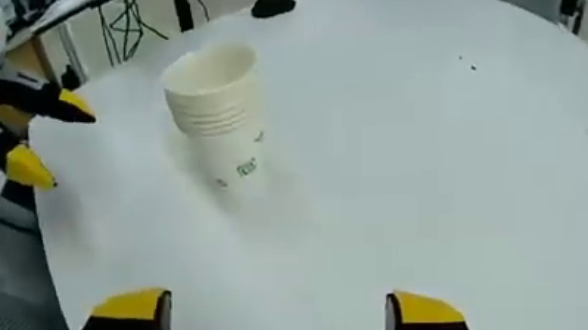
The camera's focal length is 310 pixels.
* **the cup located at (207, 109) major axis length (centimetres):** 12.5
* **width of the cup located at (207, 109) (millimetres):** 68
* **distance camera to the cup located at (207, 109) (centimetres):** 21.7
